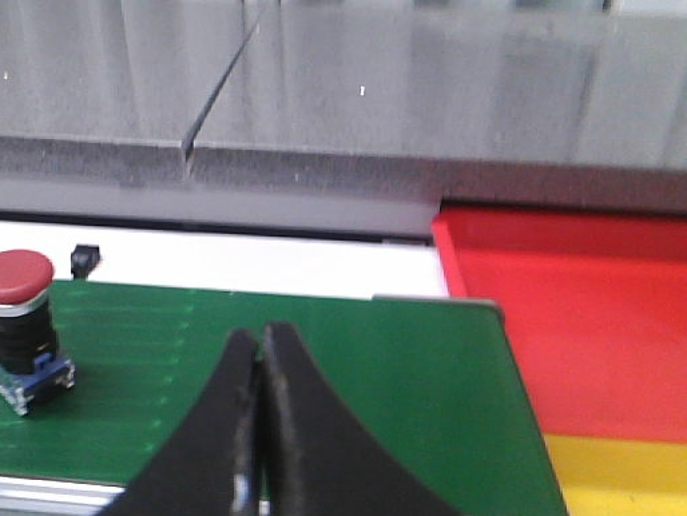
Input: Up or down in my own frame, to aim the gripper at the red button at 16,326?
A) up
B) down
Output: B
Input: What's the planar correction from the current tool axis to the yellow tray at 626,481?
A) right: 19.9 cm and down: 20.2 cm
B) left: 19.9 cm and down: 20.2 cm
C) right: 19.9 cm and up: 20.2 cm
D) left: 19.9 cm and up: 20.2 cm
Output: A
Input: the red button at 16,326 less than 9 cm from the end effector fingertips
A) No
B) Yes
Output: A
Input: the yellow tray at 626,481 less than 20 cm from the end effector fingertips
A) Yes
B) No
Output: B
